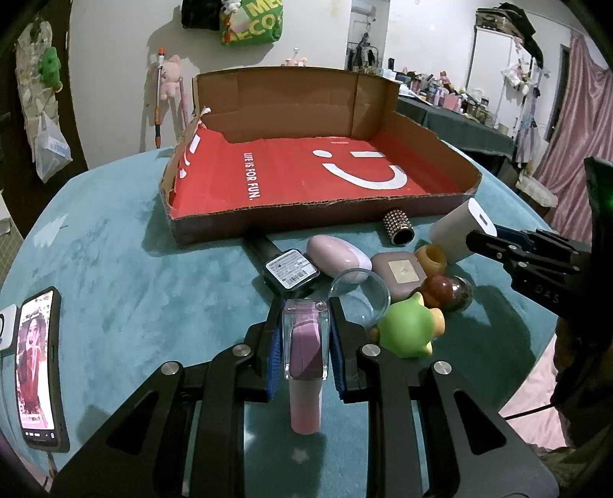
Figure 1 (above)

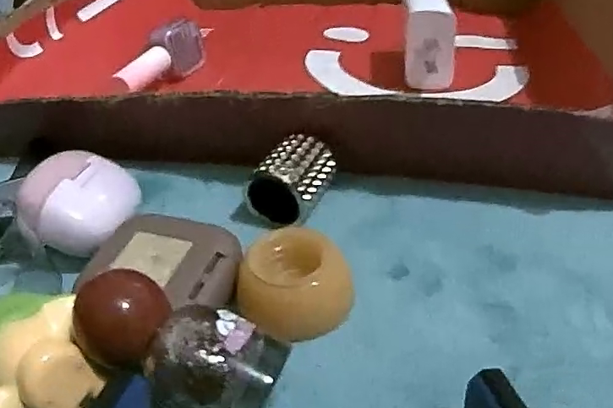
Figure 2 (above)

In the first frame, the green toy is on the right.
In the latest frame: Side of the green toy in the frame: left.
